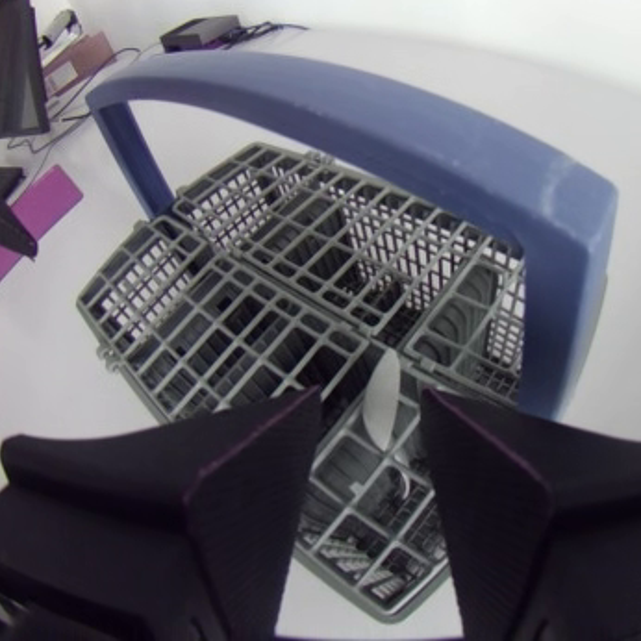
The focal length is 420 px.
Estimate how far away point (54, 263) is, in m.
0.415
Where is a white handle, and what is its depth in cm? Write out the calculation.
Pixel: (378, 399)
Opposite edges: (372, 440), (392, 350)
Apparent size = √((392 - 372)² + (440 - 350)²) = 92 px
Real size ≈ 2.9 cm
Distance = focal length · real size / apparent size = 420 · 2.9 / 92 = 13.2 cm
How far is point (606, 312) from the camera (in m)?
0.270
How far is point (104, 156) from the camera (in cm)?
57.1
